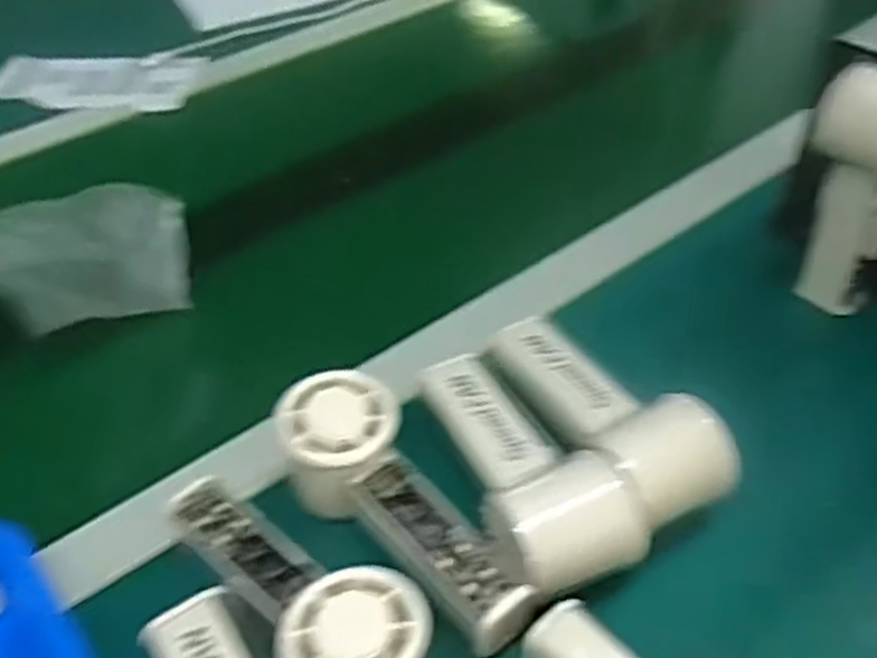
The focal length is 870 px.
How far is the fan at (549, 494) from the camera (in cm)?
44.7
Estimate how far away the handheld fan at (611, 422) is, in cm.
46.8
